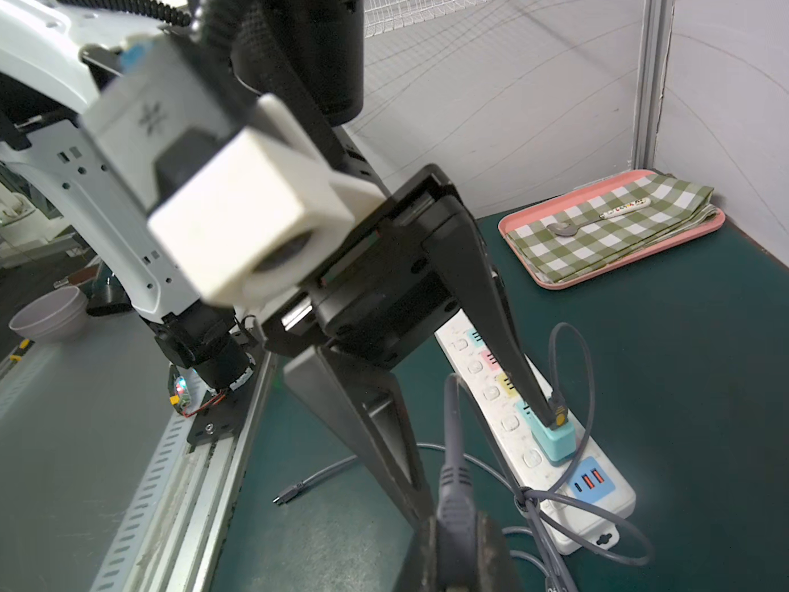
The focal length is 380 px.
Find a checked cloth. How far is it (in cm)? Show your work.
Position in the image: (560, 257)
Edges: (526, 261), (709, 186)
Size in the image = √((709 − 526)² + (261 − 186)²) = 198 px
Physical size ≈ 32.1 cm
Depth = focal length × physical size ÷ size in the image = 380 × 32.1 ÷ 198 = 61.6 cm
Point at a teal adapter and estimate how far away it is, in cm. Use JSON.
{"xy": [557, 440], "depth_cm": 33.6}
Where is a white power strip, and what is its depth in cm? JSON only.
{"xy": [598, 485], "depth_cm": 34.1}
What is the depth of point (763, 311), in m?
0.486
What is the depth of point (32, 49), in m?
0.233
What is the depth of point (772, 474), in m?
0.350
